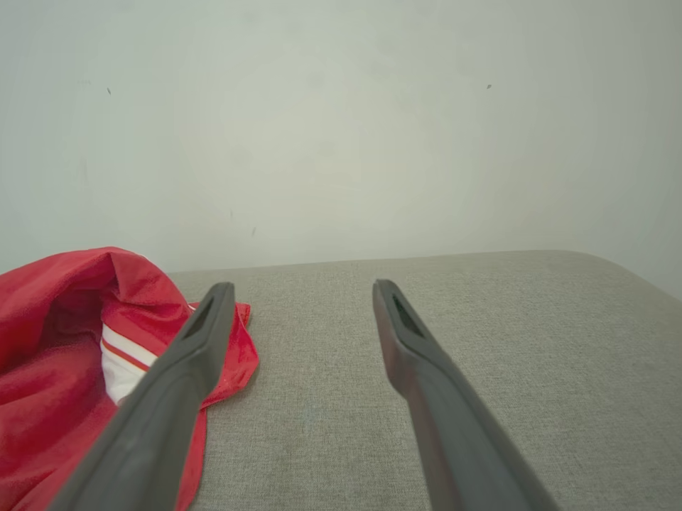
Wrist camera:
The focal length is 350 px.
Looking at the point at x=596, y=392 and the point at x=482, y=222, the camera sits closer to the point at x=596, y=392.
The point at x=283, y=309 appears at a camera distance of 350mm.
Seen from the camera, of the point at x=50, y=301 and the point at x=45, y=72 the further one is the point at x=45, y=72.
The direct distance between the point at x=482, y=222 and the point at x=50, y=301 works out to 598mm.
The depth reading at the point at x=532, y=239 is 630mm.
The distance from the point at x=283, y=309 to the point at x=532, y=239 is 488mm.
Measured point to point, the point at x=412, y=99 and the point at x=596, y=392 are 453mm apart.
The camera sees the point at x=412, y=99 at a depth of 548mm.
